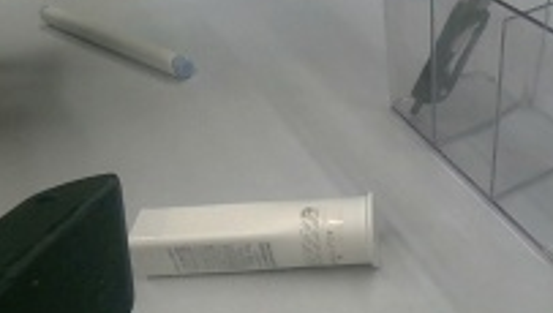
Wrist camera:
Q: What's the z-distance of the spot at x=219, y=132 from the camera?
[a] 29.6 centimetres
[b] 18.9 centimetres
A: a
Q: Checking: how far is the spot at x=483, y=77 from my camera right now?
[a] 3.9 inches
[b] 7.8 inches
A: b
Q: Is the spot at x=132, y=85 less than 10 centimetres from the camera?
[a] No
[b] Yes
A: a
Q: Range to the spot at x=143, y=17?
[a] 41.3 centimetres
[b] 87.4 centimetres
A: a
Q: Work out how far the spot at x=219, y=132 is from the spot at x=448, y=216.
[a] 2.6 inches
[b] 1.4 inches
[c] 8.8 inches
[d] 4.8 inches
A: d
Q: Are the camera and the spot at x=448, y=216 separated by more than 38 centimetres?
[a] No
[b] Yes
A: a
